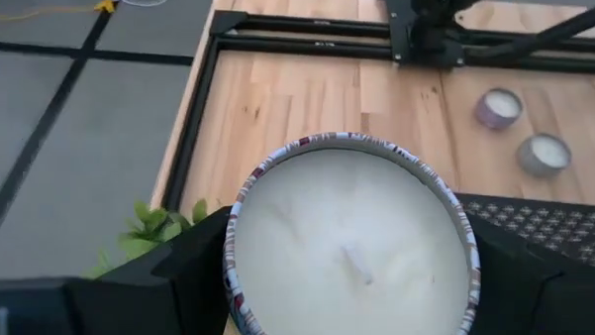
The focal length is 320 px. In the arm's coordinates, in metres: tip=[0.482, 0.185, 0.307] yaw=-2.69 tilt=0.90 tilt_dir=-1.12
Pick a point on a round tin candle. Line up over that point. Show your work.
Round tin candle: at (349, 241)
Spot straight below the gripper: (340, 218)
Offset right in the image: about 0.001 m
Offset up in the image: about -0.015 m
Image right, in the arm's axes = (cos(yaw), sin(yaw)) = (cos(-2.69), sin(-2.69)) = (-0.900, -0.436)
Image up, in the arm's axes = (-sin(yaw), cos(yaw)) = (0.436, -0.900)
Move = offset right * image right + offset up * image up = 0.001 * (-0.900, -0.436) + (-0.015) * (0.436, -0.900) = (-0.007, 0.013) m
Target = tip + move = (0.482, 0.185) + (-0.007, 0.013) = (0.475, 0.198) m
Length of the move = sqrt((-0.007)^2 + 0.013^2) = 0.015 m
Lined up to begin with (within 0.02 m)? 0.015 < 0.02, so yes
